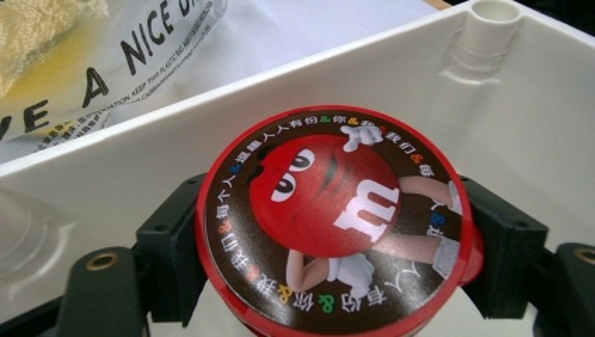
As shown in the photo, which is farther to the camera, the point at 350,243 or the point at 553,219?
the point at 553,219

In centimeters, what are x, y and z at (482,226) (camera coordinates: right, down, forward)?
(4.3, 1.4, 7.1)

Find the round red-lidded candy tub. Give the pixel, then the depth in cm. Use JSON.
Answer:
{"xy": [337, 216], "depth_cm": 6.4}

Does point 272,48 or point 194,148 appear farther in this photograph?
point 272,48

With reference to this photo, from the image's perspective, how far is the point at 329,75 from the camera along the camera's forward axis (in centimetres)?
10.3

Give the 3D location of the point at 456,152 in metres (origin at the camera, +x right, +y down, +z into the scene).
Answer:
(0.080, -0.008, 0.151)

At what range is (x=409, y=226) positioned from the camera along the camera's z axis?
6.2 cm

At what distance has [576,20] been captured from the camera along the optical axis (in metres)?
1.220

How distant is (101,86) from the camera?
0.425 ft

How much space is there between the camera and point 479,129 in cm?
13.8

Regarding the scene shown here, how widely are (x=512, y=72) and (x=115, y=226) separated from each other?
156mm

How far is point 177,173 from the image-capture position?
10.1cm

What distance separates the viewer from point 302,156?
7.3 cm

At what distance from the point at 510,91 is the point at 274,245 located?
115 mm

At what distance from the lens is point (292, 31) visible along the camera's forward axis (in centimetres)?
26.1

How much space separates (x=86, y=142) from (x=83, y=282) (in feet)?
0.138

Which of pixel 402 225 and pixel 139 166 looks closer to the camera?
pixel 402 225

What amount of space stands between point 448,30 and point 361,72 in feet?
0.124
